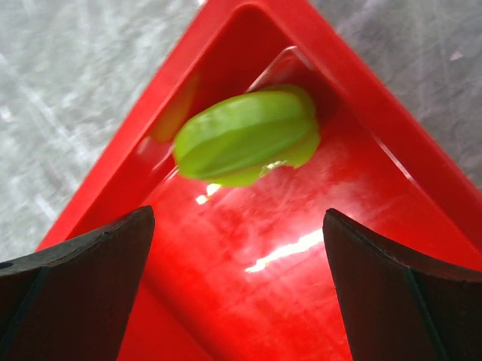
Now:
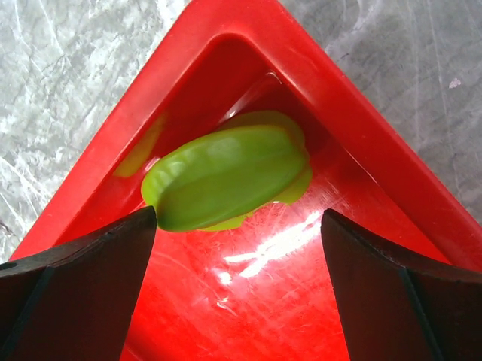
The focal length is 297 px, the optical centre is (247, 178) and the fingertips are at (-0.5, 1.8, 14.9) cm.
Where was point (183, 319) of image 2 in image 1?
[207, 275]
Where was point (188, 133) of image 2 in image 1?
[217, 96]
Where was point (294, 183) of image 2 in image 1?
[303, 144]
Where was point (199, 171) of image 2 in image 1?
[224, 127]
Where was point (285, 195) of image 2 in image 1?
[294, 154]
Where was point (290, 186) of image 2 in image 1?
[299, 145]
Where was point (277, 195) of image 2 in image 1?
[287, 152]
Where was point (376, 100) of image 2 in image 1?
[383, 73]
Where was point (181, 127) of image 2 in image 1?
[210, 92]
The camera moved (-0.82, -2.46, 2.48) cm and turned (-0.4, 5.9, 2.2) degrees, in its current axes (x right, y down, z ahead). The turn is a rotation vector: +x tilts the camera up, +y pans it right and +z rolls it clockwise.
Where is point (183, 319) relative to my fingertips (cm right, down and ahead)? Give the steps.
Same point in image 1: (207, 275)
Lens distortion: small
With the camera's turn undone = (207, 275) rotated by (0.4, -5.9, -2.2) degrees = (179, 277)
Parallax in y = 277 - 319 = -42 px
Pixels from centre = 277 - 178 = 99 px
Depth = (focal length · move down - pixels from centre · move ahead) / parallax = (297 · (-2.46) - 99 · 2.48) / (-42) = (-730.62 - 245.52) / (-42) = -976.14 / (-42) = 23.2 cm
Right of the camera = (x - centre x) · depth / focal length = (183 - 247) · 23.2 / 297 = -5.0 cm
Down from the camera = (y - centre y) · depth / focal length = (319 - 178) · 23.2 / 297 = 11.0 cm
From the fingertips = (right, down, depth) - fingertips = (-5.0, 11.0, 23.2) - (-0.5, 1.8, 14.9) = (-4.5, 9.2, 8.3) cm
Between the fingers? no
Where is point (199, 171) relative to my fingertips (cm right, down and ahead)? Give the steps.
Same point in image 1: (224, 127)
Lens distortion: small
With the camera's turn undone = (224, 127) rotated by (0.4, -5.9, -2.2) degrees = (191, 126)
Parallax in y = 126 - 171 = -45 px
Pixels from centre = 126 - 178 = -52 px
Depth = (focal length · move down - pixels from centre · move ahead) / parallax = (297 · (-2.46) - (-52) · 2.48) / (-45) = (-730.62 - (-128.96)) / (-45) = -601.66 / (-45) = 13.4 cm
Right of the camera = (x - centre x) · depth / focal length = (199 - 247) · 13.4 / 297 = -2.2 cm
Down from the camera = (y - centre y) · depth / focal length = (171 - 178) · 13.4 / 297 = -0.3 cm
From the fingertips = (right, down, depth) - fingertips = (-2.2, -0.3, 13.4) - (-0.5, 1.8, 14.9) = (-1.7, -2.1, -1.5) cm
Between the fingers? no
